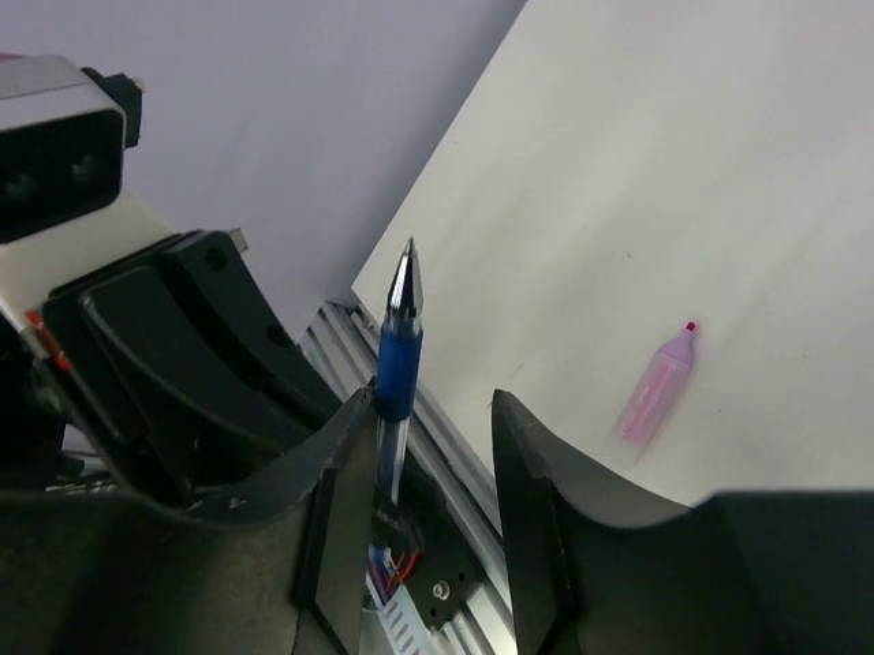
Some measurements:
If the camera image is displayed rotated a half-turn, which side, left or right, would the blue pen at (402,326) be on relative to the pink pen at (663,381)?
Right.

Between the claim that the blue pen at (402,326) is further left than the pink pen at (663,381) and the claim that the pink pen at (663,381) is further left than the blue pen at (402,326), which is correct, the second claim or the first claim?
The first claim.

